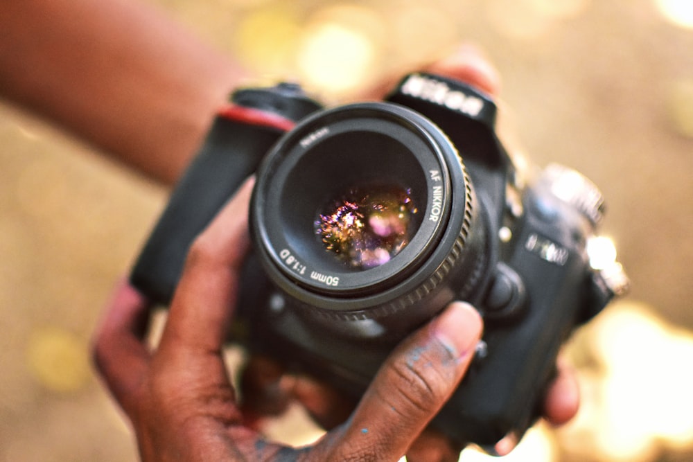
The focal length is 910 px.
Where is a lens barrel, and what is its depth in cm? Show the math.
Location: (365, 169)
Edges: (251, 206), (475, 210)
Size in pixels = √((475 - 251)² + (210 - 206)²) = 224 px
Physical size ≈ 6.3 cm
Depth = focal length × physical size / size in pixels = 910 × 6.3 / 224 = 25.6 cm
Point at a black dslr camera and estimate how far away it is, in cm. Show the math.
Location: (395, 240)
Edges: (187, 174), (599, 309)
Size in pixels = √((599 - 187)² + (309 - 174)²) = 434 px
Physical size ≈ 13.0 cm
Depth = focal length × physical size / size in pixels = 910 × 13.0 / 434 = 27.3 cm
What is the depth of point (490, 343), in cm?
27.9
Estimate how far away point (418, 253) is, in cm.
24.2
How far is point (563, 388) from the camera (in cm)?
30.7
